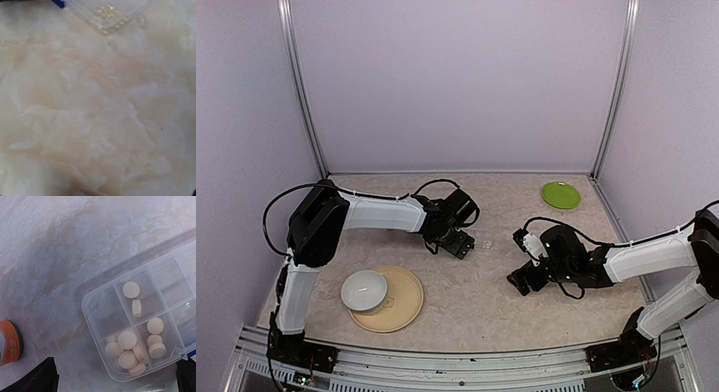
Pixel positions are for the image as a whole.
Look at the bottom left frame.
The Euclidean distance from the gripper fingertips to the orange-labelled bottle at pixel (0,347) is 11 centimeters.
